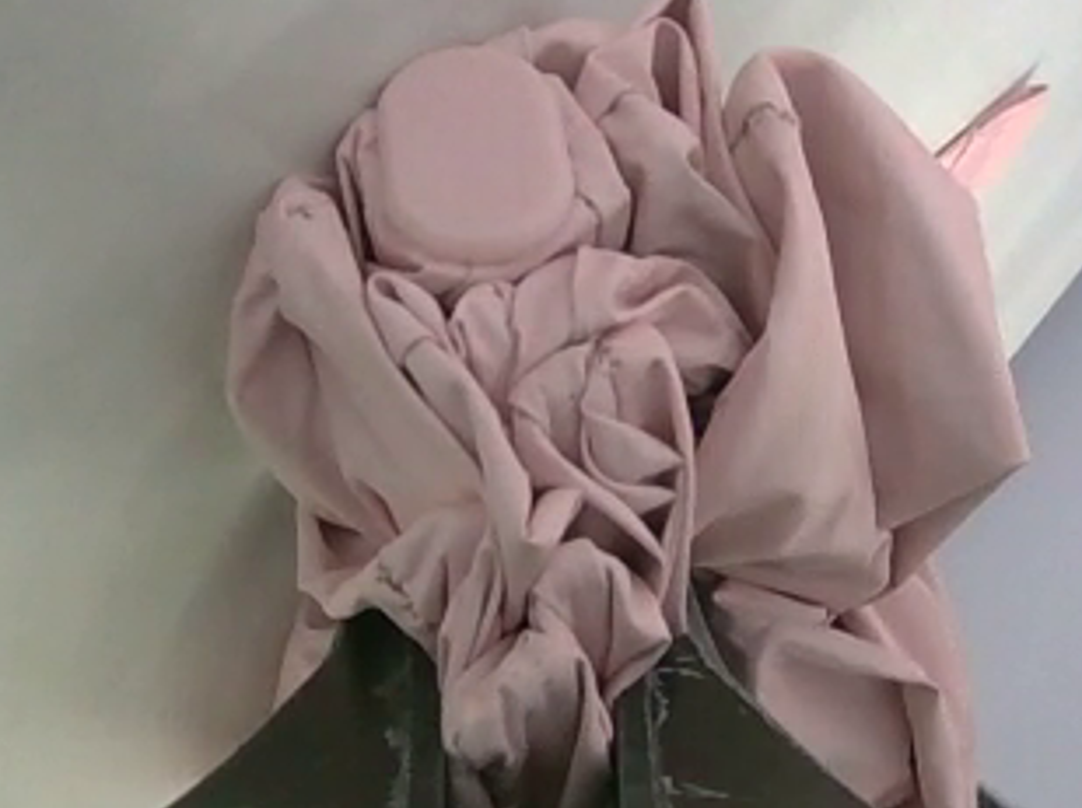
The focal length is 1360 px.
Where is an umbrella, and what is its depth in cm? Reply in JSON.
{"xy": [618, 376], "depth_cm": 10.7}
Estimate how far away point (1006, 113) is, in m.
0.313
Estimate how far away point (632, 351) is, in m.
0.107
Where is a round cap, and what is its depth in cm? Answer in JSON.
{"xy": [477, 166], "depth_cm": 11.2}
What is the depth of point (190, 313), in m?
0.117
